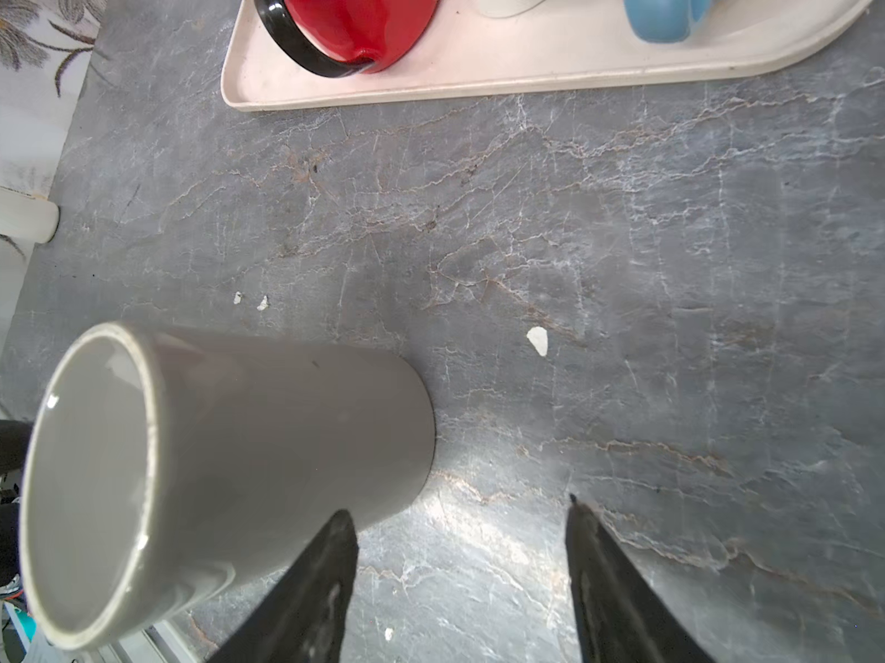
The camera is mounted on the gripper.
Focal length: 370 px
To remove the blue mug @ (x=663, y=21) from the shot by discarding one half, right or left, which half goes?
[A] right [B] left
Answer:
A
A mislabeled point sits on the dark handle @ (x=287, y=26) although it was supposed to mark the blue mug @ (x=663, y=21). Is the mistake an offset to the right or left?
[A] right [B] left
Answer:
B
